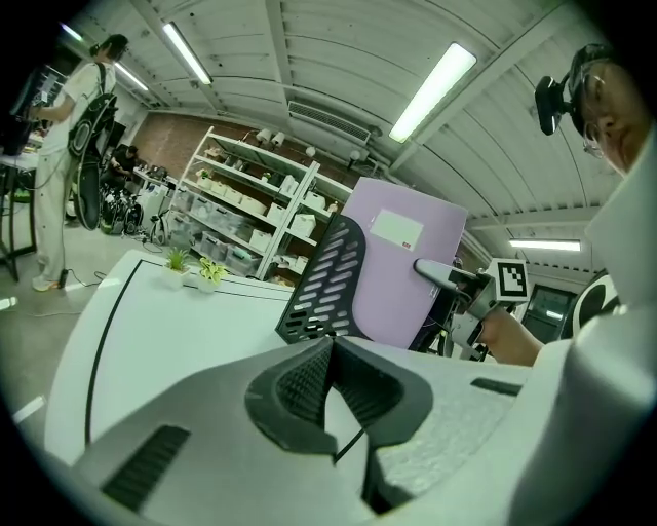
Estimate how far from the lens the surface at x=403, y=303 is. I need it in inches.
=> The depth of the surface at x=403, y=303 is 9.9in.
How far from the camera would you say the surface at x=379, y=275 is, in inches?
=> From the lens, the surface at x=379, y=275 is about 10.9in away.
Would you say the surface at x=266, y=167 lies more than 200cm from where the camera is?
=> yes
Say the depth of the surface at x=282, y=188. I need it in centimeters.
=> Measured from the camera, the surface at x=282, y=188 is 205.9cm away.
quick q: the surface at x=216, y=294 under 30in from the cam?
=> yes
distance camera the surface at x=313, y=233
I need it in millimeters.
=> The range from the camera to the surface at x=313, y=233 is 2710mm.
